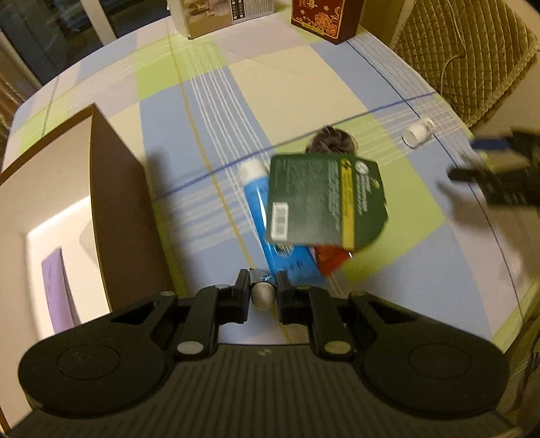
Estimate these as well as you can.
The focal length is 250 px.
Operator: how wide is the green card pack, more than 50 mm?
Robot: yes
